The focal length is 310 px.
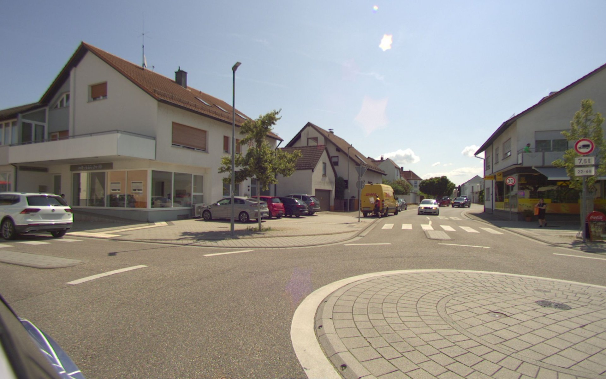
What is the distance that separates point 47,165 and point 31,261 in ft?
62.7

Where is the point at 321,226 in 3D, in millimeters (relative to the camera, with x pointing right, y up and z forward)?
(1209, -1944, 16569)

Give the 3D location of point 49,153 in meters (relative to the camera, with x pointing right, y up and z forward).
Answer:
(-14.44, 1.98, 18.30)

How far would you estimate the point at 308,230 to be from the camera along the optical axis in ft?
45.7

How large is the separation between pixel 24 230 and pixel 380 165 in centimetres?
5106

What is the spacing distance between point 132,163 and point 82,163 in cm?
431

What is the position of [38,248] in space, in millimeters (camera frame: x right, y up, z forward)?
(-7634, -1699, 9254)

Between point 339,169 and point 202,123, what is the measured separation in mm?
19163

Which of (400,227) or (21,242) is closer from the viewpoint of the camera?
(21,242)

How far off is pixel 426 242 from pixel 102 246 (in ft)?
35.0

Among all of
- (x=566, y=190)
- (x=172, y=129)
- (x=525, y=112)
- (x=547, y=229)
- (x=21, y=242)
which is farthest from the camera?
(x=566, y=190)

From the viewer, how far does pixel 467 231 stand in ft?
49.1

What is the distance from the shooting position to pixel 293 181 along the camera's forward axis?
28429mm

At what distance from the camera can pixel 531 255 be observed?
8420mm

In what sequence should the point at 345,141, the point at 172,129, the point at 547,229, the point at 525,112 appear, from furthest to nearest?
1. the point at 345,141
2. the point at 525,112
3. the point at 172,129
4. the point at 547,229

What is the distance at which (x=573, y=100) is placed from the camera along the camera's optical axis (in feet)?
67.3

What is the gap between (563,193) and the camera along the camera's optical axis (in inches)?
931

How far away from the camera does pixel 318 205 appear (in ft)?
86.0

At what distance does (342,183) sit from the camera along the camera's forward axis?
35.2 meters

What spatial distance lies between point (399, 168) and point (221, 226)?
47.3 metres

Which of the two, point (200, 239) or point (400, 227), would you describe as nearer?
point (200, 239)

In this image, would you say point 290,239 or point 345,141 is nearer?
point 290,239

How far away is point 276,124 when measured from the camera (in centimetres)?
1434
